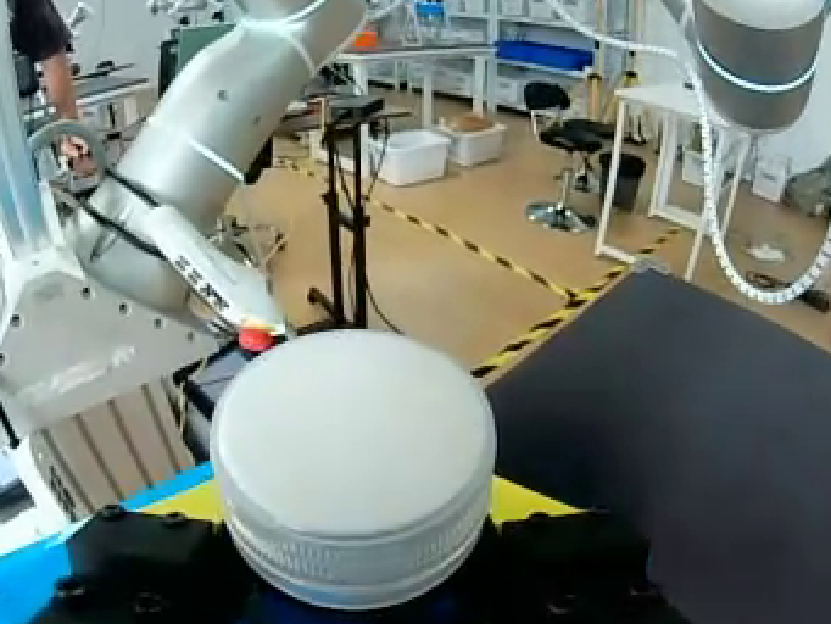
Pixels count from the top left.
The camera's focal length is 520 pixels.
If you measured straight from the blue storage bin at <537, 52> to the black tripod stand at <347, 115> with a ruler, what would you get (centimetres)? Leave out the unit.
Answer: 338.8
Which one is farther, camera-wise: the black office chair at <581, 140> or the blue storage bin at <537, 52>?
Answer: blue storage bin
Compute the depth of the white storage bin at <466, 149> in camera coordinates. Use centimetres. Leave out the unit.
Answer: 299.3
